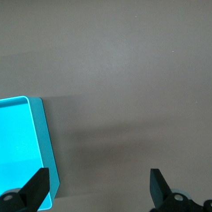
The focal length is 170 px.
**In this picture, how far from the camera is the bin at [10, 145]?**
It's about 0.563 m away.

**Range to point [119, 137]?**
It's about 0.549 m away.

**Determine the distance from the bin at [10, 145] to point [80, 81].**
Around 0.311 m.

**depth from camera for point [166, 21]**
Depth: 0.504 m.

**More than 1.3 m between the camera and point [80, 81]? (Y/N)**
N

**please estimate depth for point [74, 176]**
It's about 0.569 m away.

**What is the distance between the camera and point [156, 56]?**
0.516 m, roughly.

